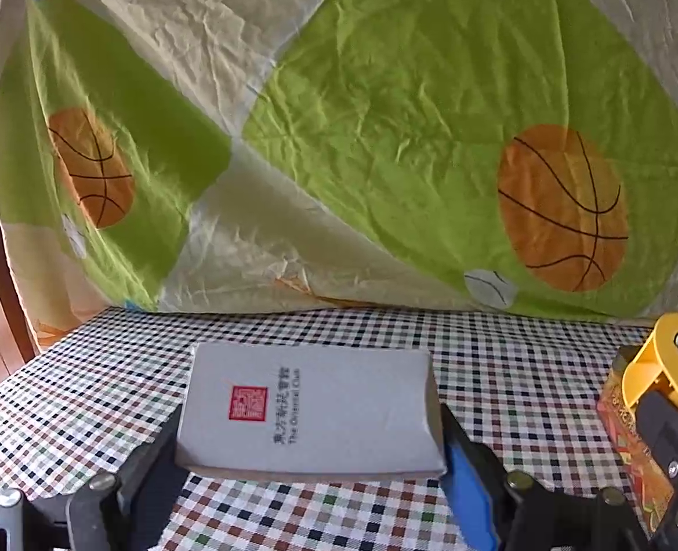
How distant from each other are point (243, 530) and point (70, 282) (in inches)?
19.06

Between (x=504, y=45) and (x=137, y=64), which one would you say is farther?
(x=137, y=64)

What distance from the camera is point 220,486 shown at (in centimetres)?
17.8

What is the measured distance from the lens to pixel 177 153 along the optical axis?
336 millimetres

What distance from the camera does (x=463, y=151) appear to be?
28.4 cm

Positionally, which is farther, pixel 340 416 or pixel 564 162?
pixel 564 162

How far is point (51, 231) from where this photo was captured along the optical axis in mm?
403

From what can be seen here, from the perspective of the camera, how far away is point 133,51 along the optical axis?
307 millimetres

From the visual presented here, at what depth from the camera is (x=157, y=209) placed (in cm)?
35.8

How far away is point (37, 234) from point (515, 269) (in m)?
0.639

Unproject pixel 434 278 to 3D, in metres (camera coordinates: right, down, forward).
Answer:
(0.099, 0.002, 0.361)

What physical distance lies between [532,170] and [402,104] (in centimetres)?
12.8

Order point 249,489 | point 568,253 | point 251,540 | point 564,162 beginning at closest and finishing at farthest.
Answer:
point 251,540 → point 249,489 → point 564,162 → point 568,253

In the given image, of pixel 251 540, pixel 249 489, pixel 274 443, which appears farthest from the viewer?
pixel 249 489

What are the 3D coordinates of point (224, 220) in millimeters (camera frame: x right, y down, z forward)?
(-119, -59, 357)

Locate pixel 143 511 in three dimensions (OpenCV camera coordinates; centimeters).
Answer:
(-4.6, 5.5, 6.1)

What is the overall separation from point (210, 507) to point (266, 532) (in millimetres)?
39

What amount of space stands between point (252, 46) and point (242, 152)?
0.368 ft

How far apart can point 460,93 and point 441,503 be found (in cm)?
30.5

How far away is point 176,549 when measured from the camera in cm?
13.2

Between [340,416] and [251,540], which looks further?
[251,540]

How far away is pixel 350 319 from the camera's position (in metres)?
0.378

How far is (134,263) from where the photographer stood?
1.194ft
